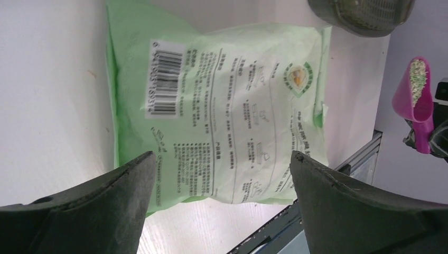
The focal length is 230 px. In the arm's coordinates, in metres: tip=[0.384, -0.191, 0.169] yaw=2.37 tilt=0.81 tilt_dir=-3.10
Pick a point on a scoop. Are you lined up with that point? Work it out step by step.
Scoop: pixel (417, 114)
Where the gripper would land if it went straight down: (166, 121)
Gap right in the picture ≈ 0.391 m
Gap up in the picture ≈ -0.034 m (measured parallel to the ground, though from here the point appears above the landing spot)
Picture right, in the arm's axes = (cos(yaw), sin(yaw)) = (cos(2.37), sin(2.37)) = (-0.717, 0.697)
Picture up, in the arm's axes = (-sin(yaw), cos(yaw)) = (-0.697, -0.717)
Move = gap right × picture right + gap up × picture up = 0.391 × (-0.717, 0.697) + (-0.034) × (-0.697, -0.717) = (-0.257, 0.297) m
Goal = tip + move = (0.384, -0.191) + (-0.257, 0.297) = (0.127, 0.106) m
Distance to move = √((-0.257)² + 0.297²) = 0.393 m
Lined up (within 0.02 m)? 0.393 ≥ 0.02, so no
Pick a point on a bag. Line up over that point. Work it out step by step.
Bag: pixel (216, 92)
Where the gripper would land if it went straight down: (166, 121)
Gap right in the picture ≈ 0.055 m
Gap up in the picture ≈ 0.023 m
Picture right, in the arm's axes = (cos(yaw), sin(yaw)) = (cos(2.37), sin(2.37)) = (-0.717, 0.697)
Picture up, in the arm's axes = (-sin(yaw), cos(yaw)) = (-0.697, -0.717)
Move = gap right × picture right + gap up × picture up = 0.055 × (-0.717, 0.697) + 0.023 × (-0.697, -0.717) = (-0.055, 0.022) m
Goal = tip + move = (0.384, -0.191) + (-0.055, 0.022) = (0.329, -0.169) m
Distance to move = √((-0.055)² + 0.022²) = 0.059 m
Lined up to begin with (within 0.02 m)? 0.059 ≥ 0.02, so no
